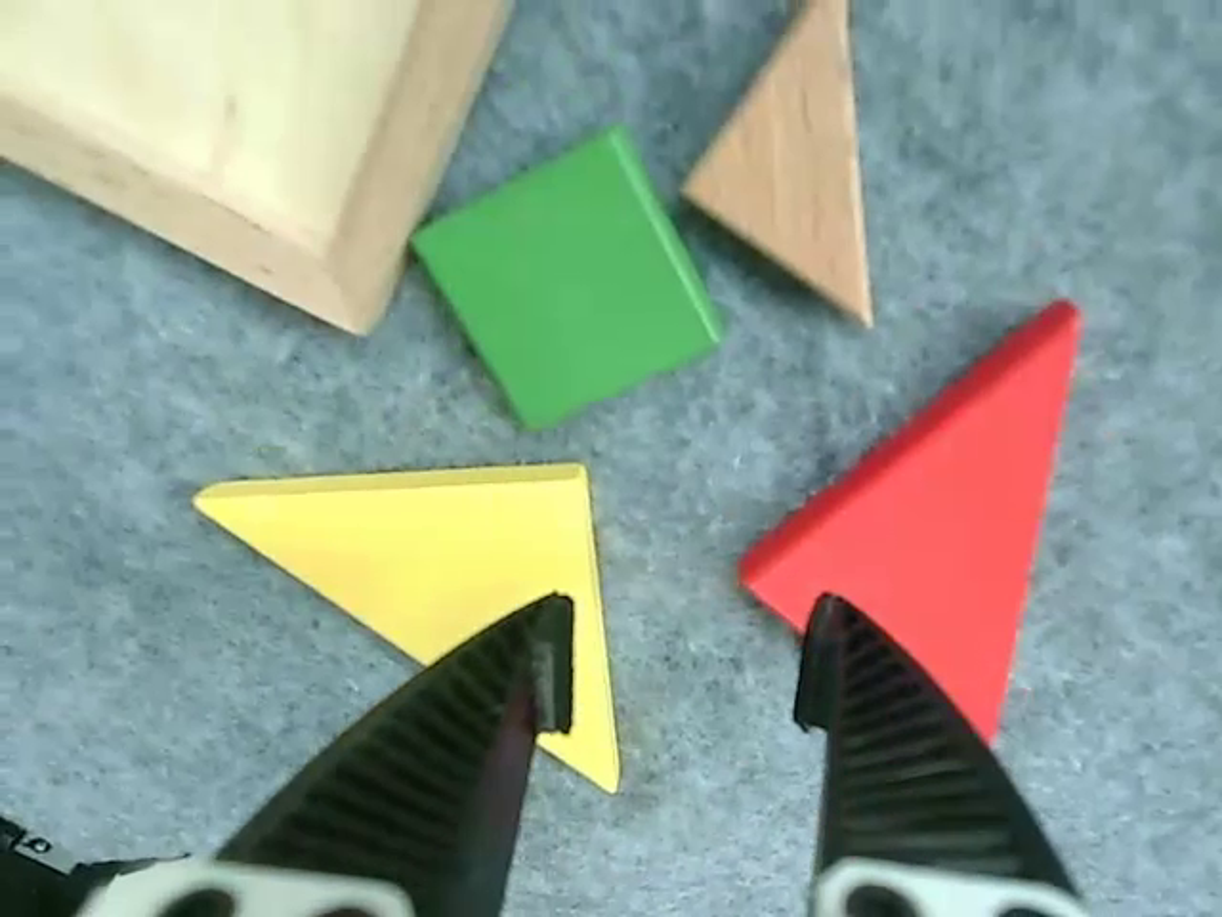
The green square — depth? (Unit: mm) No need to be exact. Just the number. 126
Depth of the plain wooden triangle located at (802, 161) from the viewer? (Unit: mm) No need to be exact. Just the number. 117
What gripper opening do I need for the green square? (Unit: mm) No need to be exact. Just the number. 35
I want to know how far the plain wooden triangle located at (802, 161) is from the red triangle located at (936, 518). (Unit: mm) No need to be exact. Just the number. 64
